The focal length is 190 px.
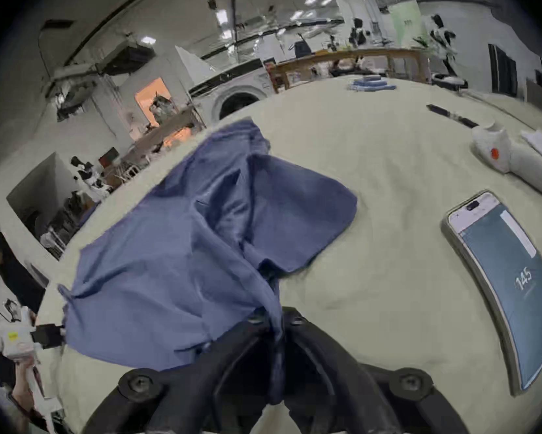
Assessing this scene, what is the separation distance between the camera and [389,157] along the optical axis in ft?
0.587

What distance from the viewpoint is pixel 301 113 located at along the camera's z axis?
0.402 meters

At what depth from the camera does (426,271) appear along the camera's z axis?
0.292ft

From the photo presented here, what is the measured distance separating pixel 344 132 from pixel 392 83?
48.3 centimetres

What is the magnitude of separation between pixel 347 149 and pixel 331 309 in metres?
0.197

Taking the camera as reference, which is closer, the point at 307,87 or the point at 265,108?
the point at 265,108

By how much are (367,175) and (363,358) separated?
0.162 meters

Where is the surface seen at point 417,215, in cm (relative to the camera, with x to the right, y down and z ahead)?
(11.6, -0.3, 11.8)

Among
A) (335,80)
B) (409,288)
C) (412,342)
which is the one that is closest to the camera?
(412,342)

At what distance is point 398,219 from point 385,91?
0.490 meters

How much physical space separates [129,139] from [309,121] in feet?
21.411

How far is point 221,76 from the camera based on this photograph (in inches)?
42.16

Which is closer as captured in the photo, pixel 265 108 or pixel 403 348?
pixel 403 348

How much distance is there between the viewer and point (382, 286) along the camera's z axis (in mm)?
98

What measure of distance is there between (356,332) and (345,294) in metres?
0.026

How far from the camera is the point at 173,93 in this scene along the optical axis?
4.575 metres

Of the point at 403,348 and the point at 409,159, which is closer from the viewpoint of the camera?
the point at 403,348

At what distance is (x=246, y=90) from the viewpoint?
117.5cm

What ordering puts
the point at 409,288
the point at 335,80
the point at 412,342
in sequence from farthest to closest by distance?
the point at 335,80
the point at 409,288
the point at 412,342

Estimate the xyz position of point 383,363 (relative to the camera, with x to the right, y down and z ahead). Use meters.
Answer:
(0.061, 0.078, 0.066)

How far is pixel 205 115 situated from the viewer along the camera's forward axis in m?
1.236

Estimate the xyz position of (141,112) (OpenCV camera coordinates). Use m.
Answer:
(-4.273, -3.542, 4.584)

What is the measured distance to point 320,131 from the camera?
0.286 meters
